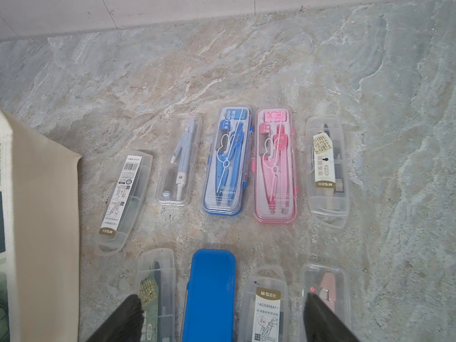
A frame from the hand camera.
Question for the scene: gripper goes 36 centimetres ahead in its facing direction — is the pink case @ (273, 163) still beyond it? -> Nope.
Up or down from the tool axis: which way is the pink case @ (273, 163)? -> Down.
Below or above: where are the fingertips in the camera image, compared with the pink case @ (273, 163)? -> Below.
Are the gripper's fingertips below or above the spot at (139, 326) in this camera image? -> Above.
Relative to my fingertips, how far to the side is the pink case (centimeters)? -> Right 6.6 centimetres.
